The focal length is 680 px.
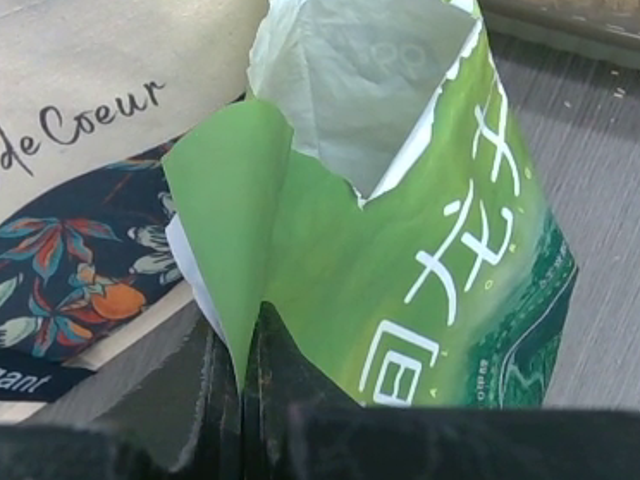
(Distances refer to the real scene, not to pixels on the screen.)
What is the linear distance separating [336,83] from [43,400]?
302 mm

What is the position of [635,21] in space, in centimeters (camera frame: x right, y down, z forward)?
(14.7, -10.2, 32.7)

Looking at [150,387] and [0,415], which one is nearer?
[150,387]

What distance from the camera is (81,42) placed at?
8.69 inches

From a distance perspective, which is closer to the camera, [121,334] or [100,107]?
[100,107]

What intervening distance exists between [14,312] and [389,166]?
21.7 cm

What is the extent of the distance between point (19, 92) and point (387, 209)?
0.146m

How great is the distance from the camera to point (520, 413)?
0.119ft

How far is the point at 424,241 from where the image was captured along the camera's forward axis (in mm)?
199

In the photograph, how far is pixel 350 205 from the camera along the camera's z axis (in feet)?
0.556

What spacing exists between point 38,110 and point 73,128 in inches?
0.60

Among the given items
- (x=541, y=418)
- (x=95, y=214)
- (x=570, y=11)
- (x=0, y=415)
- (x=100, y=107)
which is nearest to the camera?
(x=541, y=418)

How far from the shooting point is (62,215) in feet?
0.975

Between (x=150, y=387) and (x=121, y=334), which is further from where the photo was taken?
(x=121, y=334)

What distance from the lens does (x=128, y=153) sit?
27.3 centimetres

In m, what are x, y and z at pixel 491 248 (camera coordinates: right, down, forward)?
(0.055, 0.003, 0.225)

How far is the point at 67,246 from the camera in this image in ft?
1.028

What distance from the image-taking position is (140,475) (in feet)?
0.122

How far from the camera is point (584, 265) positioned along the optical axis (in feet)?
1.257

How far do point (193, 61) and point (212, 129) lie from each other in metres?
0.129

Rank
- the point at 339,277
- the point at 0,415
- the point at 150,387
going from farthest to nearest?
the point at 0,415 → the point at 339,277 → the point at 150,387

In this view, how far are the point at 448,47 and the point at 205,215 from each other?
0.329ft

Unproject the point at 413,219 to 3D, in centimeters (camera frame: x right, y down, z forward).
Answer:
(2.6, -0.6, 19.1)
